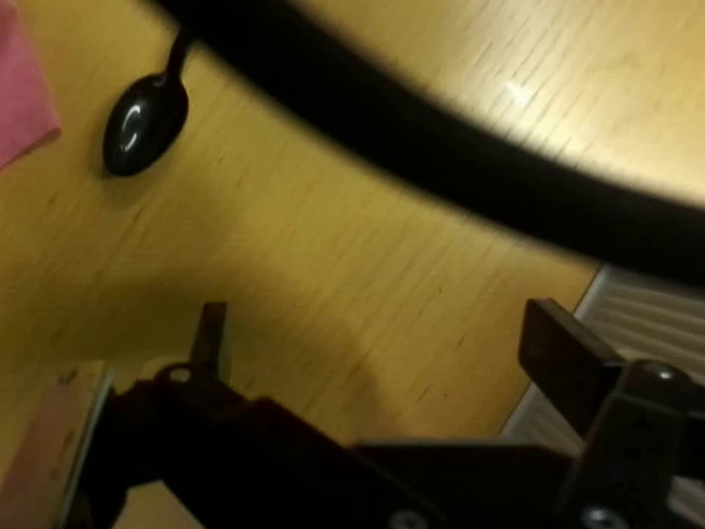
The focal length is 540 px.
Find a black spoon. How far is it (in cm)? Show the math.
Location: (150, 110)
Edges: (130, 85), (181, 131)
Size in pixels = √((181 − 130)² + (131 − 85)²) = 69 px
Physical size ≈ 3.4 cm
Distance from the camera = focal length × physical size ÷ size in pixels = 540 × 3.4 ÷ 69 = 26.6 cm
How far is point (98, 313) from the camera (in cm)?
28.4
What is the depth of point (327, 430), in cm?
27.4
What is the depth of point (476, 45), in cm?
26.3
